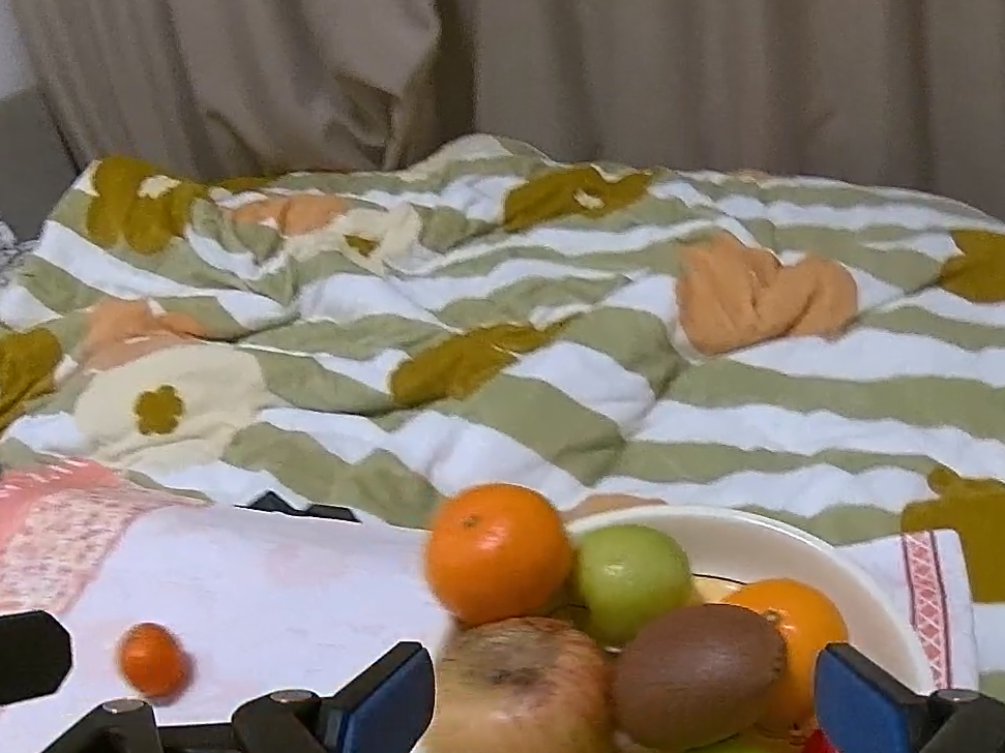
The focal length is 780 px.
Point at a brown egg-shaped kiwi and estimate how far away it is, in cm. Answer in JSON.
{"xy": [697, 675], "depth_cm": 23.6}
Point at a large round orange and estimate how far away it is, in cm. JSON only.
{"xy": [500, 553], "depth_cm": 28.4}
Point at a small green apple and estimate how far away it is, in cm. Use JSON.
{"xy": [631, 584], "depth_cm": 30.0}
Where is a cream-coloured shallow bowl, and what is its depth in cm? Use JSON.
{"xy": [857, 577], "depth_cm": 31.2}
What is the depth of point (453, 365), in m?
0.802
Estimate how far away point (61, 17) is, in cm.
115.6
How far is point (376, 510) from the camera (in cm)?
62.5
